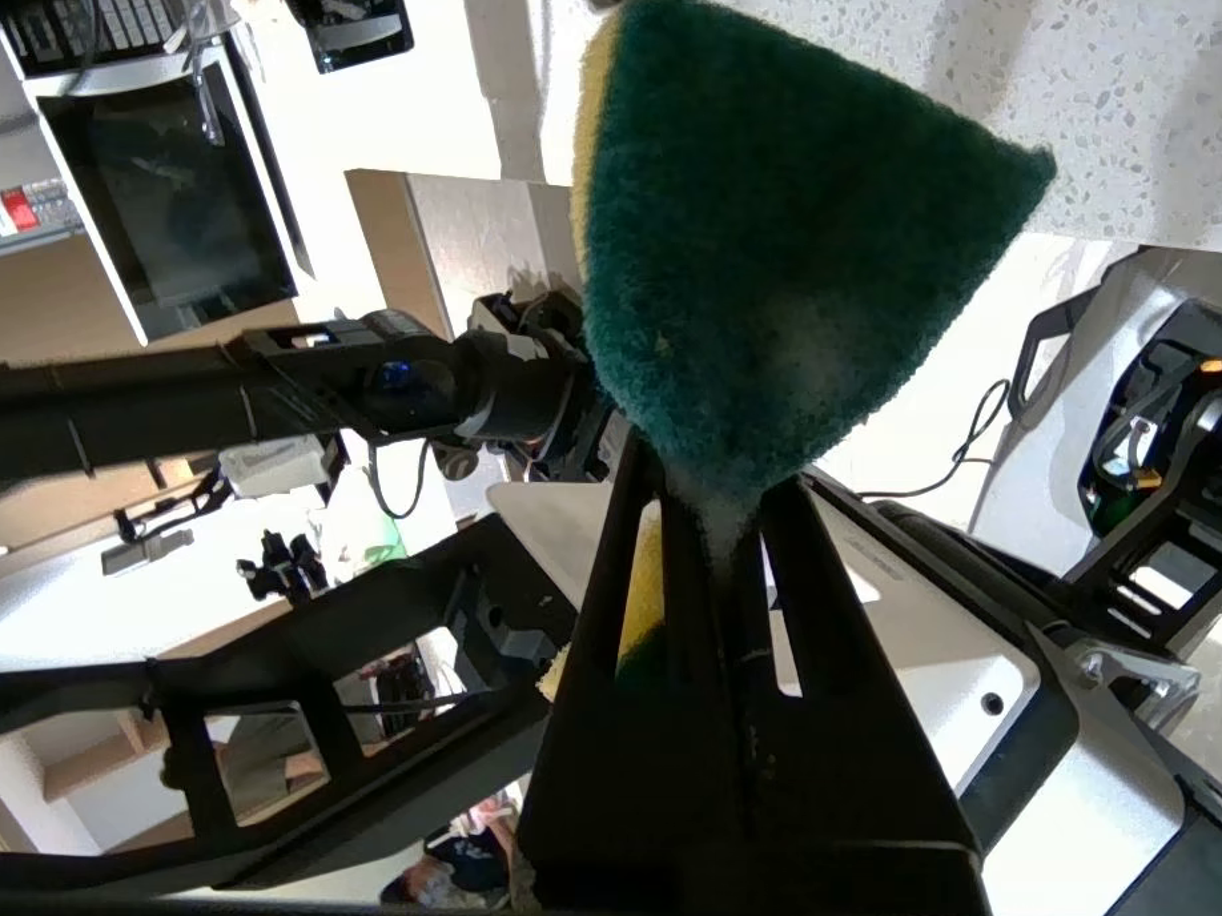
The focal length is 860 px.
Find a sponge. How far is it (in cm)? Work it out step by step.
Pixel: (798, 208)
Endpoints: (657, 451), (845, 61)
Span in pixels = √((845 - 657)² + (451 - 61)²) = 433 px
Actual span ≈ 4.7 cm
Depth = focal length × actual span / span in pixels = 860 × 4.7 / 433 = 9.3 cm
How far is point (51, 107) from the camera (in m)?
1.169
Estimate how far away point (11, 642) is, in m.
2.938
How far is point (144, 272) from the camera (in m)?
1.352
